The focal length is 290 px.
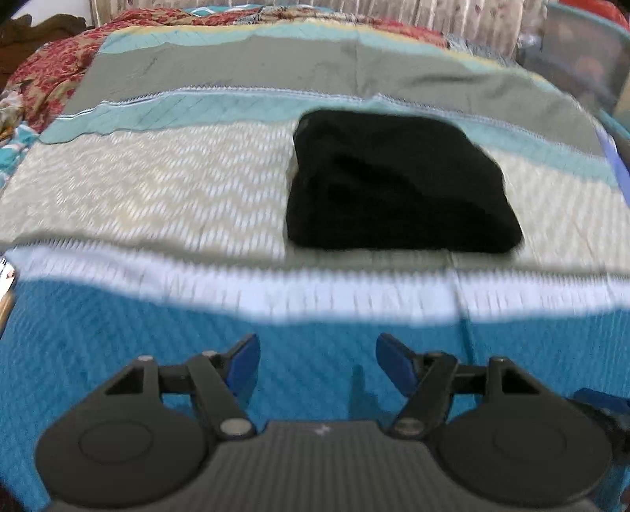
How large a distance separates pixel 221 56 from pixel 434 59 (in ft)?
1.576

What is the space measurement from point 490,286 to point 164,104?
0.564 m

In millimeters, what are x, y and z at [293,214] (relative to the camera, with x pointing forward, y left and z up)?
(234, 23, 45)

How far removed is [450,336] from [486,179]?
0.151 meters

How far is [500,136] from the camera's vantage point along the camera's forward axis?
43.4 centimetres

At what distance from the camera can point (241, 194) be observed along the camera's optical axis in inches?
11.15

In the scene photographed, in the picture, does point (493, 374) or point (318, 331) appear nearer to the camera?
point (493, 374)

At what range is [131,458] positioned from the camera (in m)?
0.041

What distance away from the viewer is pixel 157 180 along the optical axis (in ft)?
0.965

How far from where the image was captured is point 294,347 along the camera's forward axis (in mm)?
187

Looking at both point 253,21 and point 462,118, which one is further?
point 253,21

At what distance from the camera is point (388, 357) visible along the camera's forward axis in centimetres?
12.5

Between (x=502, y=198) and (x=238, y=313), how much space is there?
0.817 ft

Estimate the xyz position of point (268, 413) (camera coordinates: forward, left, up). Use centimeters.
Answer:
(15.7, 3.1, -8.4)

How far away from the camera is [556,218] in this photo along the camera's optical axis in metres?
0.303

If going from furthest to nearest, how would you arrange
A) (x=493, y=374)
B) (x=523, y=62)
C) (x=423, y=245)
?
(x=523, y=62) → (x=423, y=245) → (x=493, y=374)

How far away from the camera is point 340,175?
210mm

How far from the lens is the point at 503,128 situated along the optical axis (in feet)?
1.456

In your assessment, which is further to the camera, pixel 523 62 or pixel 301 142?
pixel 523 62

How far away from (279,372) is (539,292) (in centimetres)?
23.8

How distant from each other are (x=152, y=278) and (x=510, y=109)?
703 millimetres

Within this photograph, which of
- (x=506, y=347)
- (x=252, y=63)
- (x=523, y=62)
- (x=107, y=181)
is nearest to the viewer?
(x=506, y=347)

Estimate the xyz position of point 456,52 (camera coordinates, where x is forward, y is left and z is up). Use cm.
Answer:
(57.0, -36.5, 59.1)
